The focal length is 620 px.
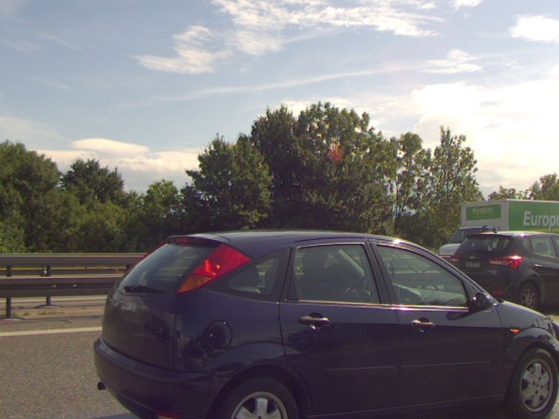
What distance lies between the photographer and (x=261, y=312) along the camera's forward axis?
3.73 metres

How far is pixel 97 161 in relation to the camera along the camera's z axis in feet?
241

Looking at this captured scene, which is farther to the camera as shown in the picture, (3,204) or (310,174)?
(3,204)

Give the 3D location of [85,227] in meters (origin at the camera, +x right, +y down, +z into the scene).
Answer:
(-12.35, 1.11, 38.73)

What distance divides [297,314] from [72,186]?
224ft

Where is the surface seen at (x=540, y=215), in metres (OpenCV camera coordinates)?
(12.00, 0.26, 28.78)

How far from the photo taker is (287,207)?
4318 centimetres

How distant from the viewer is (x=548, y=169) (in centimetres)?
6823

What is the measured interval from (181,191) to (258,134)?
11.5 metres

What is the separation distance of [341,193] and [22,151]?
41445mm

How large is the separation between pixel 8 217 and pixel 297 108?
2546cm

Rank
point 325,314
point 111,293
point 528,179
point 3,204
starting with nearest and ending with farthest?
point 111,293 → point 325,314 → point 3,204 → point 528,179

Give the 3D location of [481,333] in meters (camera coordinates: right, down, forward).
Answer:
(1.53, 0.91, 4.72)

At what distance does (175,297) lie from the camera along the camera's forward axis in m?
3.56

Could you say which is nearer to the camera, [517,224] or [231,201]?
[517,224]

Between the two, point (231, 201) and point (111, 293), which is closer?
point (111, 293)

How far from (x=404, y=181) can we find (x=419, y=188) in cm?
339

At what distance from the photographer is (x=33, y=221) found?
5408cm

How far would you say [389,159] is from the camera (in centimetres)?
4712

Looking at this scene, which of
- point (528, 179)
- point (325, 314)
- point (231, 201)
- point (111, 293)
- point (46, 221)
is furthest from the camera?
point (528, 179)

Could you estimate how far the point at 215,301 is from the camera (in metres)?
3.66

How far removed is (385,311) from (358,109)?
46.7m

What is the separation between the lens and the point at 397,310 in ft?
13.9
